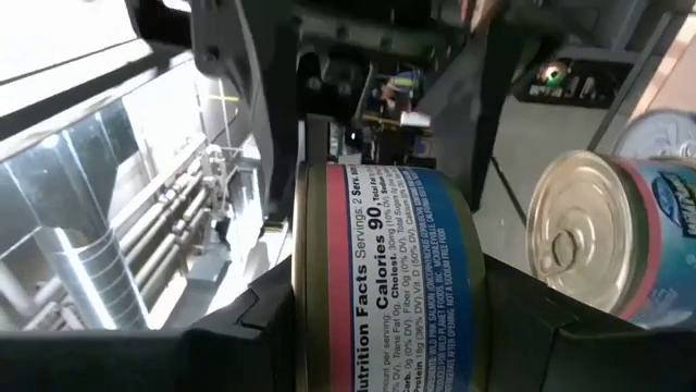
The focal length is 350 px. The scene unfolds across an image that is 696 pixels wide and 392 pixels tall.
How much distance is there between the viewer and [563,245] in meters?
0.179

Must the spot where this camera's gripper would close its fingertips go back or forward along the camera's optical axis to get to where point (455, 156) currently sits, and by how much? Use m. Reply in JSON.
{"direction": "forward", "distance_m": 0.031}

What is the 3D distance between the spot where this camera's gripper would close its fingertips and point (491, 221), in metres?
3.403

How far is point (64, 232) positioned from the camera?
235.7cm

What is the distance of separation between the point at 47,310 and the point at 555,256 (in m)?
3.363

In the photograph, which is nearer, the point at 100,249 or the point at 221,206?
the point at 100,249

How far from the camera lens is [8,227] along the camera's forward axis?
211.6cm

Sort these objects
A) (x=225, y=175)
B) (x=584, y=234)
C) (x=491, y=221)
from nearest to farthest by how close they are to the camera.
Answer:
1. (x=584, y=234)
2. (x=491, y=221)
3. (x=225, y=175)

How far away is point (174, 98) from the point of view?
3.377 m

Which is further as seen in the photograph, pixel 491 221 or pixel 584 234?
pixel 491 221

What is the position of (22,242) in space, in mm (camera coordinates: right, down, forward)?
(-2136, 277, 2262)

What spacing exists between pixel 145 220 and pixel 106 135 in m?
0.940

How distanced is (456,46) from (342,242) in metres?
0.123

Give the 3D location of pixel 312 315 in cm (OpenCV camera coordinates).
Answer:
(-0.8, 2.3, 7.0)

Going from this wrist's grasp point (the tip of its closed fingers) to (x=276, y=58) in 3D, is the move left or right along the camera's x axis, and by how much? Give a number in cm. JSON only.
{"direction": "left", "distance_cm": 3.3}

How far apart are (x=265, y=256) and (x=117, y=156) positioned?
216.2cm

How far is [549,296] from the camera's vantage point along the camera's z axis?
0.225 ft

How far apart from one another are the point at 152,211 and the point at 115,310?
38.38 inches

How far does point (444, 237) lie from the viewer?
79 mm

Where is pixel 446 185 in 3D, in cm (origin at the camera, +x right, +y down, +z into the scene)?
(2.4, -0.4, 8.9)

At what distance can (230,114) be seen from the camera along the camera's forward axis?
4170mm

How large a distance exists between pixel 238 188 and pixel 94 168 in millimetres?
1929

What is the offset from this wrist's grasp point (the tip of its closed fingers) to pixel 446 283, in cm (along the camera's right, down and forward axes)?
(1.0, -0.1, -3.5)

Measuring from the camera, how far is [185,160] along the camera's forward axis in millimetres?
3740

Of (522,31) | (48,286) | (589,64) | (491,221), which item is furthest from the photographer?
(491,221)

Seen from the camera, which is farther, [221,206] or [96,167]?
[221,206]

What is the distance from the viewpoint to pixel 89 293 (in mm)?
2573
